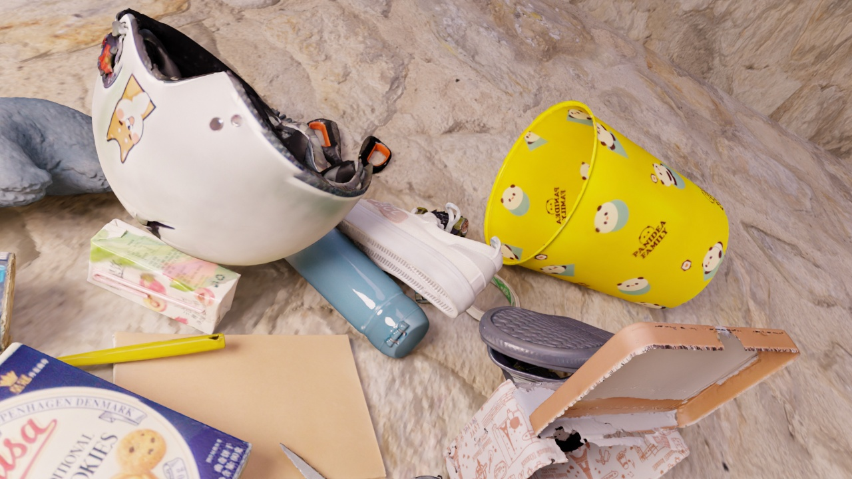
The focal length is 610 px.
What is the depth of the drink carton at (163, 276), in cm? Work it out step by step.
Opposite edges: (90, 243), (231, 306)
Physical span ≈ 13.8 cm
Apparent span = √((231 − 90)² + (306 − 243)²) = 154 px
Depth = focal length × physical span / apparent span = 610 × 13.8 / 154 = 54.7 cm
